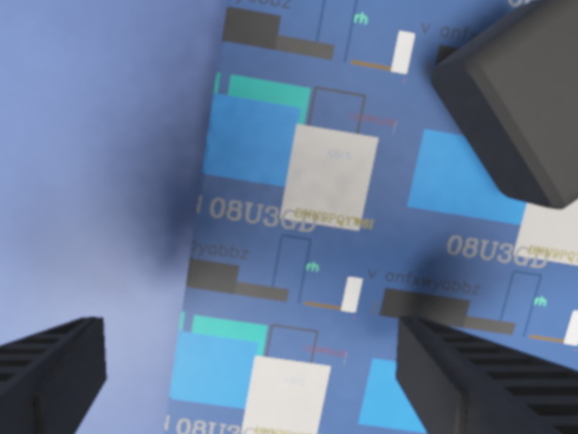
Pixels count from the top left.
Input: Side offset from my fingertips to the charger, in mm? A rough figure will do. Just the number. Positive means right.
Output: 66
Input: Follow the gripper's pointing line: does it get within 23 millimeters of the book? Return a boolean.
Output: false
Input: left or right for the point at (304, 304)
Output: right
Input: In the photo, does the point at (97, 90) appear to the left of the hand? Return a boolean.
Output: true
Input: How far up or down in the gripper frame must the TCP shift to be aligned with the charger, in mm? A rough figure will do. Just the number. Use signs: + is down.
Output: -64
Input: How far off is the charger from whoever took this picture, in mm? A rough figure will do. Just the number.
Output: 88
